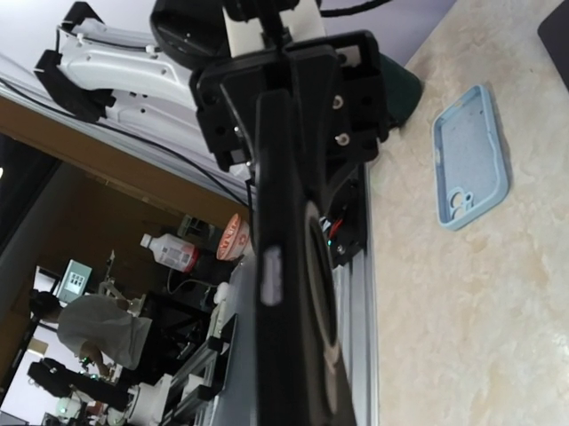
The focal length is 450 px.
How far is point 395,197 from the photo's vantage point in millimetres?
524

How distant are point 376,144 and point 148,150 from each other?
694 millimetres

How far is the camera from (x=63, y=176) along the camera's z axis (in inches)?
234.75

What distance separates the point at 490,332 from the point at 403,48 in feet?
1.638

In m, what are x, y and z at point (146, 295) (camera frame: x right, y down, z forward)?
(-1.019, 0.631, 3.347)

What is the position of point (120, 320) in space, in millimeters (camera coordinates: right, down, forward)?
(-967, 653, 2623)

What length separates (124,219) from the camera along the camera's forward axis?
19.634 ft

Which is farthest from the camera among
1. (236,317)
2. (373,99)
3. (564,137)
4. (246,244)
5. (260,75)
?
(246,244)

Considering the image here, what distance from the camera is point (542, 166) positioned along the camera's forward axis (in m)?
0.321

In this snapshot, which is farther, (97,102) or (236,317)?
(236,317)

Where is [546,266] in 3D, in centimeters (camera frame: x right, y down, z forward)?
(18.2, 3.7, 28.2)

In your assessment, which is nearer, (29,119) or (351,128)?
(351,128)

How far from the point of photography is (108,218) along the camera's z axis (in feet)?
19.263

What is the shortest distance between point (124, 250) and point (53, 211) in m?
1.133

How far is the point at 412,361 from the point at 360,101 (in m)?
0.245

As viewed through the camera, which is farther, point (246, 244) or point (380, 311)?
point (246, 244)

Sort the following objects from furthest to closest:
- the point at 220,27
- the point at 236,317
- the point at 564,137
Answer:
the point at 236,317 > the point at 564,137 > the point at 220,27

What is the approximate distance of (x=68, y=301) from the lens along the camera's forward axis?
3.530 m

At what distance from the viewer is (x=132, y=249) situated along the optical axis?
567.3 cm

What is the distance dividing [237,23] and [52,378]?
0.957 m

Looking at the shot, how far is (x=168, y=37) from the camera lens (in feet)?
0.938

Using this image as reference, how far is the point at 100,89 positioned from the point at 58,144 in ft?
4.467

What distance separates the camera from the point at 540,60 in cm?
36.7
